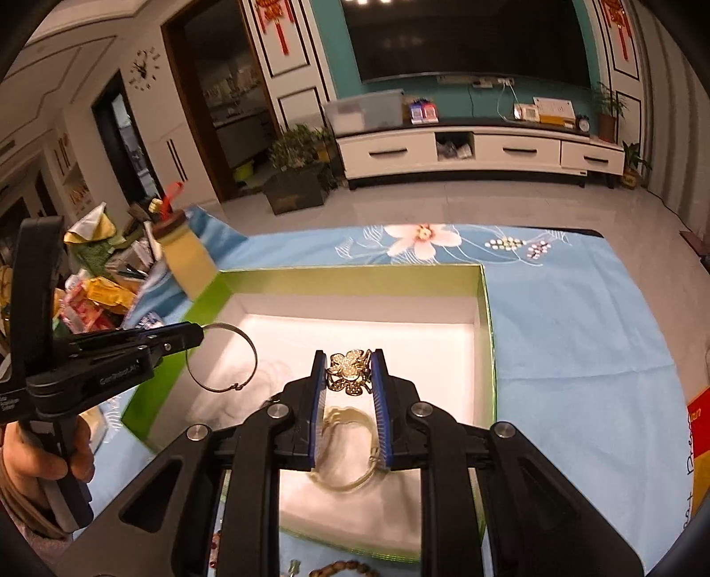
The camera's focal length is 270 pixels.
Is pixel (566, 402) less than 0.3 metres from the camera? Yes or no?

Yes.

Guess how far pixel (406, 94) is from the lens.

1.50 metres, roughly.

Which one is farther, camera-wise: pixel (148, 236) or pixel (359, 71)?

Pixel (359, 71) is the farther one.

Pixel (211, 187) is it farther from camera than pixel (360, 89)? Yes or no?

Yes.

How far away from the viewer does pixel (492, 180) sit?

About 1.51 metres from the camera.

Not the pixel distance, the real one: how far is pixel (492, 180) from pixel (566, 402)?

That's roughly 1.74 metres.

